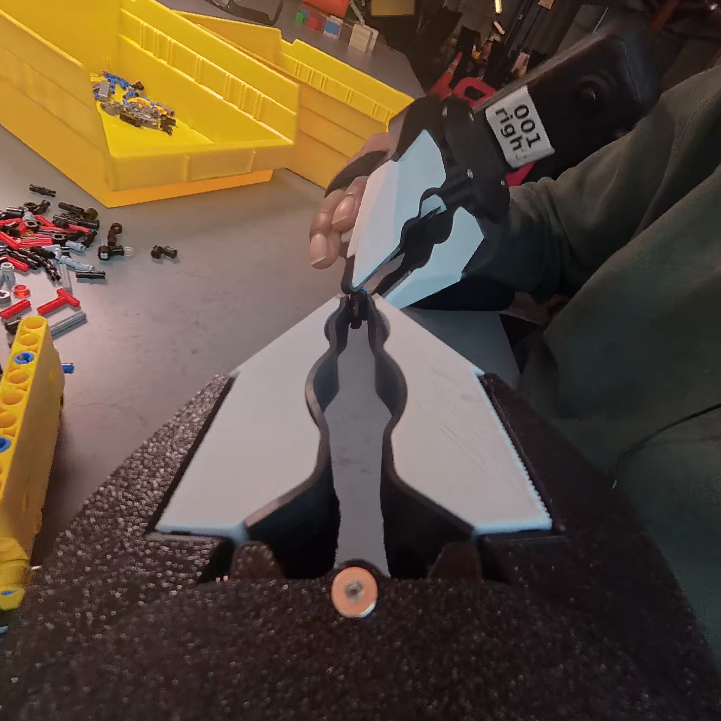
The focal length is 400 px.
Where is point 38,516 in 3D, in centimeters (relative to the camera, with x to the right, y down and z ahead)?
(-10.6, 5.1, 13.5)

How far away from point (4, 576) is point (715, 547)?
26.3cm

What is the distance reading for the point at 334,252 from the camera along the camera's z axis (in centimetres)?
19.0

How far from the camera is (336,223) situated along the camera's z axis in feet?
0.602

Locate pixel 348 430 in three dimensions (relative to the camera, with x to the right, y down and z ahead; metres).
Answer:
(-0.007, 0.042, 0.248)

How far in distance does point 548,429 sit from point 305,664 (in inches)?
2.37

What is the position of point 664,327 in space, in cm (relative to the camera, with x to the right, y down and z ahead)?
(18.2, -2.0, 23.4)

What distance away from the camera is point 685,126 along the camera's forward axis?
28.4cm

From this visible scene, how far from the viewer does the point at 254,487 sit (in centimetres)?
7.1

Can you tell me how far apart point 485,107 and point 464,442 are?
0.228m

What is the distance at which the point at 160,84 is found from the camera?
0.466 m

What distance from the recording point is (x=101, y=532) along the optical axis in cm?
6.5

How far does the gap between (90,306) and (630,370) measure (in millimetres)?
335

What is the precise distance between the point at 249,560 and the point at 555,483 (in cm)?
5.3

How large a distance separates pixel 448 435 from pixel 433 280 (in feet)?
0.362

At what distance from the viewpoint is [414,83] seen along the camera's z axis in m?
1.061

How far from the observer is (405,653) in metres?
0.048

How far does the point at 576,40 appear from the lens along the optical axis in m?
4.567
